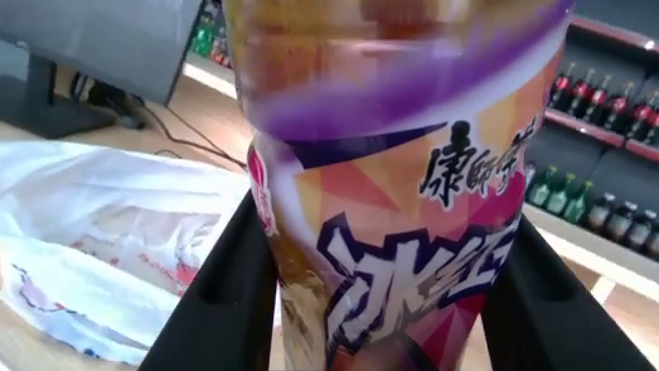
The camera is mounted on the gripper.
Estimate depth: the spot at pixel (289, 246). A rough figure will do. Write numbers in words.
eighty-two millimetres
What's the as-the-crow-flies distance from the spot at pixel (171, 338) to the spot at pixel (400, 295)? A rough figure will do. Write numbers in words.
forty-two millimetres
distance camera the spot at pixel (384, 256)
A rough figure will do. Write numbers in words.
seventy-four millimetres
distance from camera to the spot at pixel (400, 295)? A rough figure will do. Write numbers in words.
seventy-nine millimetres
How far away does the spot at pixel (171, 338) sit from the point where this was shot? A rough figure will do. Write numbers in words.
seventy-one millimetres
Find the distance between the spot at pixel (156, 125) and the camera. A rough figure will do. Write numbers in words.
eight hundred forty-nine millimetres
